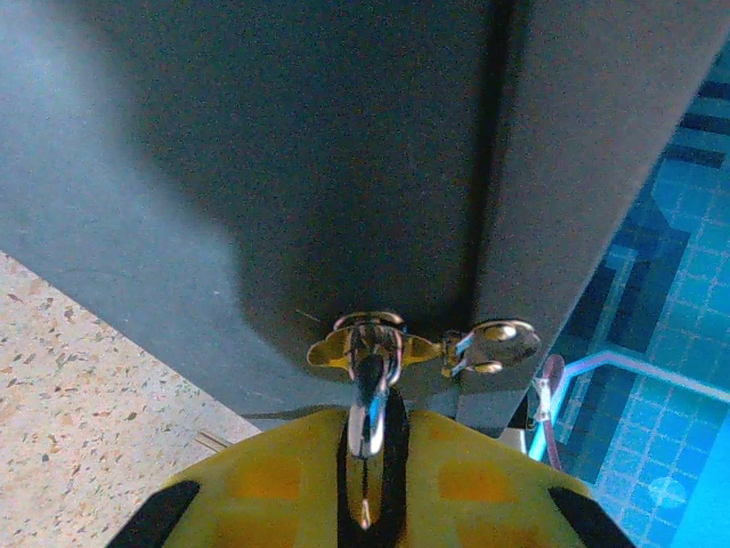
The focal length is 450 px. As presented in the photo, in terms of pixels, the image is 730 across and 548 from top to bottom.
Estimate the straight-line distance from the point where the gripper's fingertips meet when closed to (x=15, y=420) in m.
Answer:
0.102

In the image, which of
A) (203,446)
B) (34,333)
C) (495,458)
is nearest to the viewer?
(495,458)

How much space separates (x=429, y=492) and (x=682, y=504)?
0.734 meters

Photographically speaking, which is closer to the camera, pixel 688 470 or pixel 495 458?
pixel 495 458

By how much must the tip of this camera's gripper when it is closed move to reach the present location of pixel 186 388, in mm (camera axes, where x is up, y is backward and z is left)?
(-14, -93, 77)

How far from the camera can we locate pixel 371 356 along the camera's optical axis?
0.227 ft

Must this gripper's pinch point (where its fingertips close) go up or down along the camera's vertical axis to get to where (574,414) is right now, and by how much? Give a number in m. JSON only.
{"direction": "down", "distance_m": 0.173}

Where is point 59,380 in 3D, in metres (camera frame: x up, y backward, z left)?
(-0.032, -0.130, 0.091)

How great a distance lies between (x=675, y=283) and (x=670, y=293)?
0.051 feet

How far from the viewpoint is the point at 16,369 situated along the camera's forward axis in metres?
0.118

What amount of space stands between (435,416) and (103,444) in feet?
0.423

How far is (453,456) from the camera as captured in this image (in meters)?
0.071

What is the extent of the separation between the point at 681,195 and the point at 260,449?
27.82 inches

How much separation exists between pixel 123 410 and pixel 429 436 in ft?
0.420

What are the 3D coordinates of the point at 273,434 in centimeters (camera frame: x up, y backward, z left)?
(-2.8, -7.8, 1.6)

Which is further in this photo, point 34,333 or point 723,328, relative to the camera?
point 723,328

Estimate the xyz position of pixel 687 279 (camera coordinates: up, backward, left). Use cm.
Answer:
(-0.8, -59.6, -43.7)

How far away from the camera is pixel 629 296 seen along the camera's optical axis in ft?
2.038

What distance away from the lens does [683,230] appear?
59.9 centimetres

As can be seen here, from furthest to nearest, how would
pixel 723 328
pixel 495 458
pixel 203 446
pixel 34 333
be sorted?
pixel 723 328, pixel 203 446, pixel 34 333, pixel 495 458

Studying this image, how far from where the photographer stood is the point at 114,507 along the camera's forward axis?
0.168m

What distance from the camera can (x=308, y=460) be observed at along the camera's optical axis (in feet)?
0.227

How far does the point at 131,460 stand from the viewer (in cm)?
16.9

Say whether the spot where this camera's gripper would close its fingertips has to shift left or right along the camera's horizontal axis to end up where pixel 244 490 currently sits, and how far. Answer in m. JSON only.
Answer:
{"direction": "left", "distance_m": 0.019}

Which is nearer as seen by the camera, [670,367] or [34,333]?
[34,333]

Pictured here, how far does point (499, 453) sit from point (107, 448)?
14.5 centimetres

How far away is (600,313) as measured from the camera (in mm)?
634
